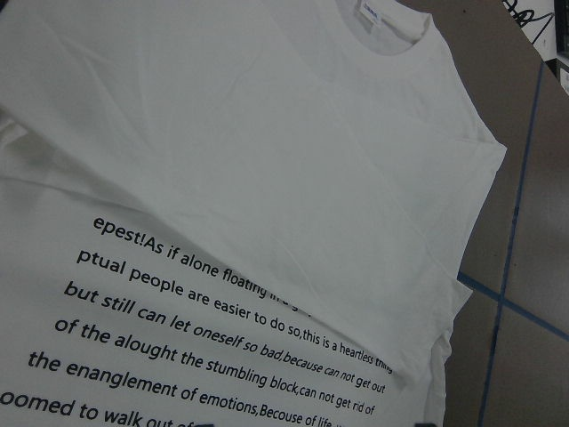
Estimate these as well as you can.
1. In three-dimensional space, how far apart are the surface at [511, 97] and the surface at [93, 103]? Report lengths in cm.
56.9cm.
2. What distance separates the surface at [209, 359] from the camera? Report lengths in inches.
12.0in.
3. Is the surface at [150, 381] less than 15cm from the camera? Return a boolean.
False
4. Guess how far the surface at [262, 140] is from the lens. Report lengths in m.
0.337m.
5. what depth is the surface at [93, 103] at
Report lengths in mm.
259mm.
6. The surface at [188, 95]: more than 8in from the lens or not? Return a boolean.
True
